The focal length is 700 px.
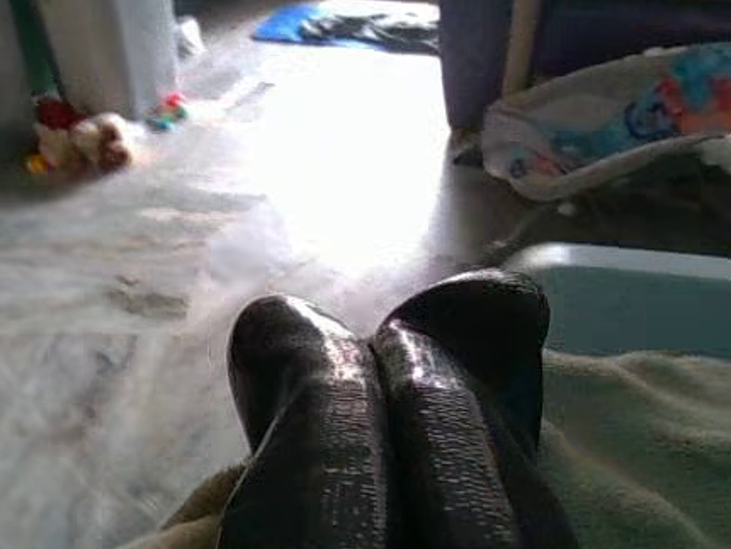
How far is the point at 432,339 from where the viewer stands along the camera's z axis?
0.09 m

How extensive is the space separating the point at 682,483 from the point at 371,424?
0.211ft

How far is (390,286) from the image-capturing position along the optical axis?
1288 millimetres

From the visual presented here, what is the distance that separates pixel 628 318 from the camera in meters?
0.34

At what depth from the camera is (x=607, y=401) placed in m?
0.12

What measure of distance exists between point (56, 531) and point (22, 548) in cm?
4.6

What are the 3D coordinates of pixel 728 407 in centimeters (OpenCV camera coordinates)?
(6.5, 2.4, 12.7)

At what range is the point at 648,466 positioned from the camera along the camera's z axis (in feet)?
0.36

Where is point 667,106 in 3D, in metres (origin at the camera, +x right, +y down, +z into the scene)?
(0.572, -0.317, 1.376)

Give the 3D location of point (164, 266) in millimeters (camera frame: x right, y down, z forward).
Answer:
(-391, -15, 1338)

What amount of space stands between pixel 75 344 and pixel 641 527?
1.21 m

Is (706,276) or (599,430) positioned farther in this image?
(706,276)

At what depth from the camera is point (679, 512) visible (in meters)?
0.10

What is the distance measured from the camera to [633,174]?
1.20 metres

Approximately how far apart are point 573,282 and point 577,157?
3.558 ft

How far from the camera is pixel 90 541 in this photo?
888mm

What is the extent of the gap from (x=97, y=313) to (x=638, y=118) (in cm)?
108.5

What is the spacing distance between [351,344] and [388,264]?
1.25 metres

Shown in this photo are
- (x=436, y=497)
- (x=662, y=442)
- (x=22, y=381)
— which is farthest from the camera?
(x=22, y=381)

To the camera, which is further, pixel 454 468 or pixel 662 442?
pixel 662 442

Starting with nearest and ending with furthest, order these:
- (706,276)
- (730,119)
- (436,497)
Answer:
(436,497) → (706,276) → (730,119)

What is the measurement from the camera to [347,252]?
137.1cm

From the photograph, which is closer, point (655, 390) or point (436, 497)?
point (436, 497)
